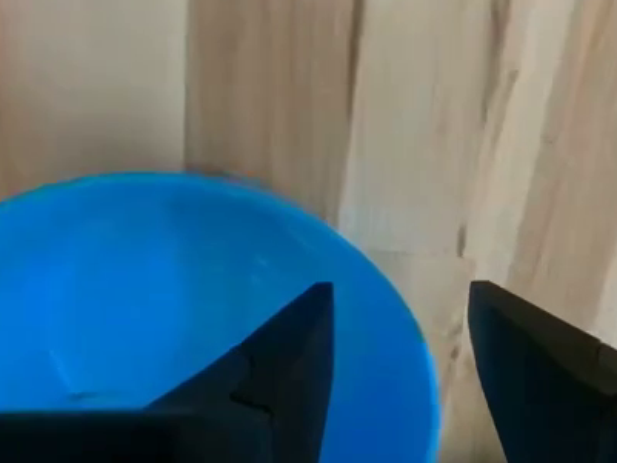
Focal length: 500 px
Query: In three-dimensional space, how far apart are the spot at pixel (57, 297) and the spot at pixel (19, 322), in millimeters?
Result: ~10 millimeters
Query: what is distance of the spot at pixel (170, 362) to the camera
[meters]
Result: ~0.158 meters
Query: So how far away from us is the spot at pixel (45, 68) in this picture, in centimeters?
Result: ~13.9 centimeters
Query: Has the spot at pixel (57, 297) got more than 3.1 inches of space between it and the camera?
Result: Yes
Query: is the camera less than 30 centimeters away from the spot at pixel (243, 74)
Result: Yes
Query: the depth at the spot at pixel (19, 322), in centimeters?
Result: ~13.3 centimeters
